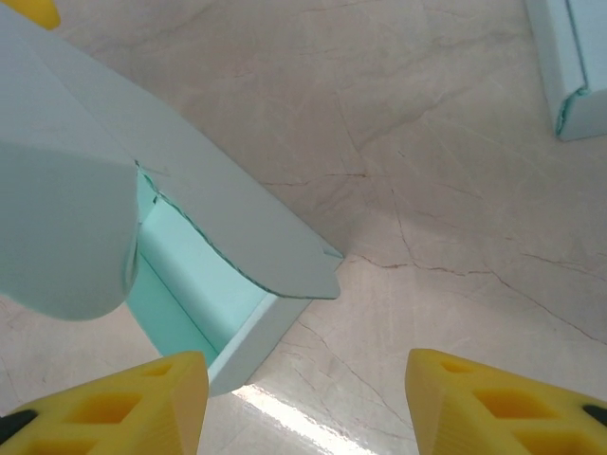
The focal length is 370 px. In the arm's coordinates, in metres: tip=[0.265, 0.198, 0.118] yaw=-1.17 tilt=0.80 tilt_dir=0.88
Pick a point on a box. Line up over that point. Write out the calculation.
Box: pixel (570, 30)
Going straight down, the gripper lands at: (396, 341)
Offset right in the picture ~ 0.082 m
Offset up in the picture ~ 0.116 m
Picture right, in the arm's axes = (cos(yaw), sin(yaw)) = (cos(-1.17), sin(-1.17)) = (0.390, -0.921)
Picture up, in the arm's axes = (-sin(yaw), cos(yaw)) = (0.921, 0.390)
Move = offset right * picture right + offset up * picture up = 0.082 * (0.390, -0.921) + 0.116 * (0.921, 0.390) = (0.139, -0.030) m
Goal = tip + move = (0.265, 0.198) + (0.139, -0.030) = (0.404, 0.168) m
Length of the move = sqrt(0.139**2 + (-0.030)**2) = 0.142 m
Lined up before moving (within 0.02 m)? 0.142 >= 0.02, so no
